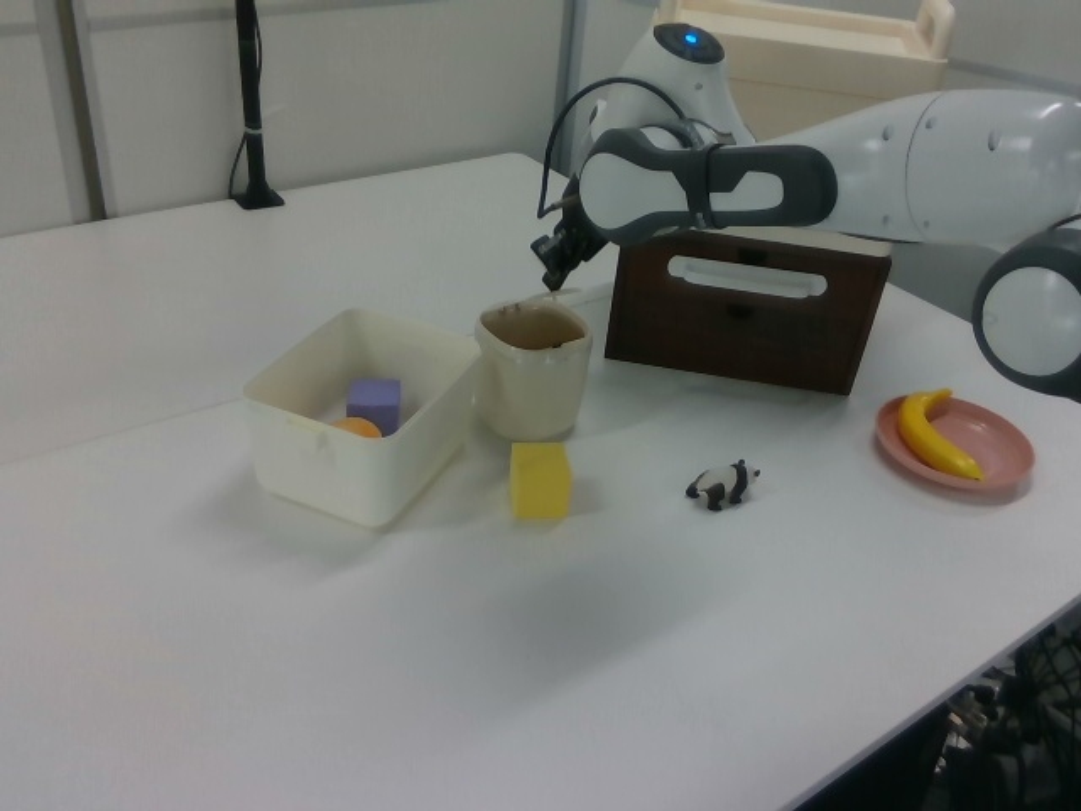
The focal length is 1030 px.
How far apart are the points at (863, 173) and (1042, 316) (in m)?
0.190
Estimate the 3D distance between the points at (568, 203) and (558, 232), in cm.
3.8
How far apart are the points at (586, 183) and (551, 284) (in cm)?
30.6
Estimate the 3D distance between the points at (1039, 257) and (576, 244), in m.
0.578
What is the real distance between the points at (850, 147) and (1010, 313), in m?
0.191
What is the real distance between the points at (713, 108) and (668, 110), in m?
0.044
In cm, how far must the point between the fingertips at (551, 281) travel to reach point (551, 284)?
1.5
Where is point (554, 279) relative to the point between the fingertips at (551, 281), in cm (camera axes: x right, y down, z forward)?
0.4, 0.0, -2.0
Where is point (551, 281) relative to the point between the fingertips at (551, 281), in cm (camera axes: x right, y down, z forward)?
0.0, 0.3, -2.2
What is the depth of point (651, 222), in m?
0.875
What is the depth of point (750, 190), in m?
0.792
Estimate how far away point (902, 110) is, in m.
0.741
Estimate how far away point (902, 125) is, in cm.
73.2
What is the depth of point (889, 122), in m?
0.741
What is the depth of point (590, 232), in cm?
109.0
